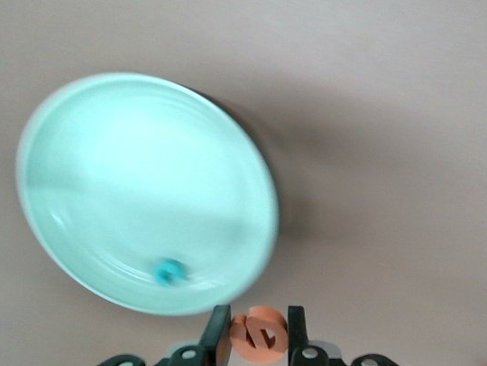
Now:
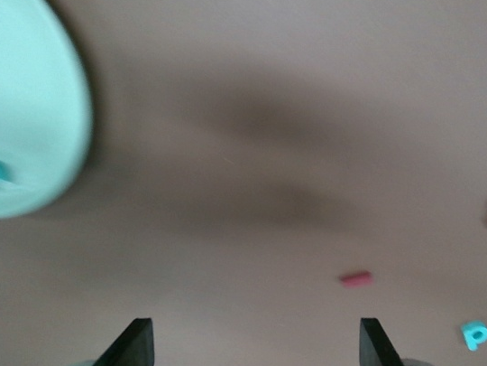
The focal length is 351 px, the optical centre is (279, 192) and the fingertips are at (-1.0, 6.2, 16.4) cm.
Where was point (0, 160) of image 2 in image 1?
[177, 260]
